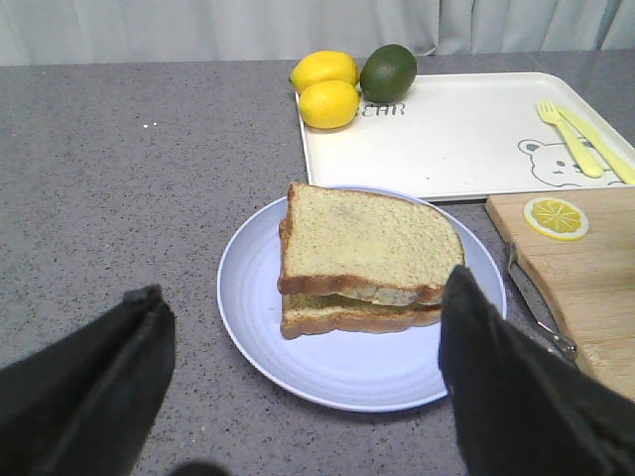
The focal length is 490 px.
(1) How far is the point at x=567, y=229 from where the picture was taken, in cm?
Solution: 44.7cm
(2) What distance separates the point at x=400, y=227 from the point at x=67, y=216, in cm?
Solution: 32.0cm
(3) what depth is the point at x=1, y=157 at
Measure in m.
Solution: 0.545m
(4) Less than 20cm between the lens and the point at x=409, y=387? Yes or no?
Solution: no
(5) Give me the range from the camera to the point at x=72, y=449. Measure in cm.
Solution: 7.1cm
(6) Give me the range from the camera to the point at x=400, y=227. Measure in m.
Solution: 0.393m
